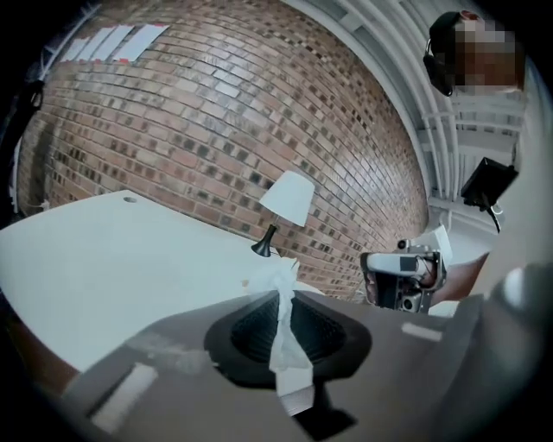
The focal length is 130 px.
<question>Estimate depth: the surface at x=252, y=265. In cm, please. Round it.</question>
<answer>44</answer>
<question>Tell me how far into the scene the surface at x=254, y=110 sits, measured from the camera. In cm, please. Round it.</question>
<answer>48</answer>
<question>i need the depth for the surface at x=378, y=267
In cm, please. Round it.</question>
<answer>15</answer>
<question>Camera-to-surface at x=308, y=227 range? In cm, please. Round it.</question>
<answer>78</answer>
